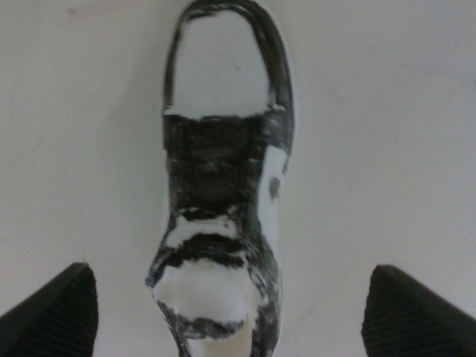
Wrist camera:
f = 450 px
<question>What lateral offset do the fingertips have to make up to be aligned with the shoe located at (x=212, y=282) in m? Reply in plain English.</question>
<answer>Should be 0.004 m left.</answer>
<question>how far ahead along the gripper direction is the shoe located at (x=212, y=282)
Give it in m. Reply in plain English.</question>
<answer>Still 0.044 m.</answer>
